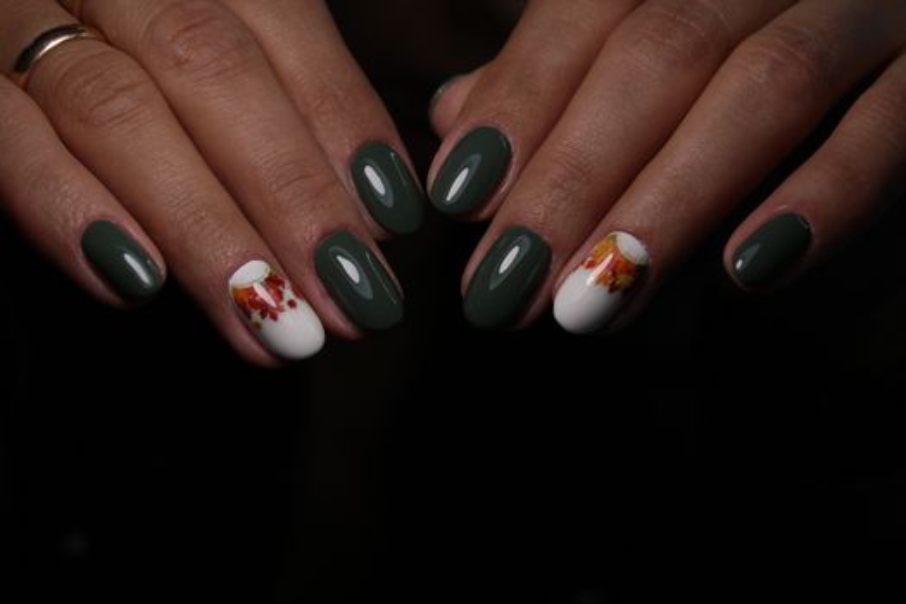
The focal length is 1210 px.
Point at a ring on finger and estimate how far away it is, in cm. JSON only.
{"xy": [47, 47], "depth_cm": 23.8}
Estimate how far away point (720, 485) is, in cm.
29.2
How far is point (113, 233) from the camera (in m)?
0.221
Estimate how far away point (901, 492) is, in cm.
27.7
